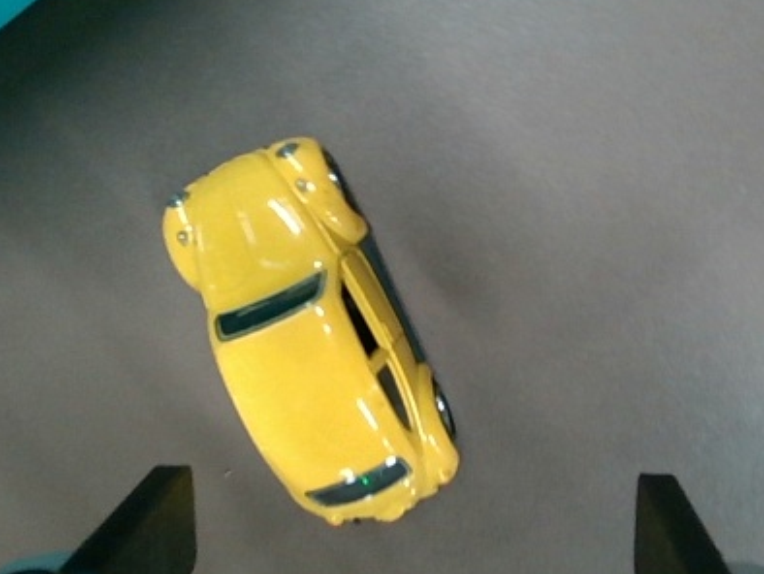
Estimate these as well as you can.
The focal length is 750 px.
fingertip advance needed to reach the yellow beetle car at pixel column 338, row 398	21 millimeters
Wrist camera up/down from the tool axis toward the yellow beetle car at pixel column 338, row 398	up
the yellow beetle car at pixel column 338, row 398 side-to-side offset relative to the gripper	left: 20 millimeters
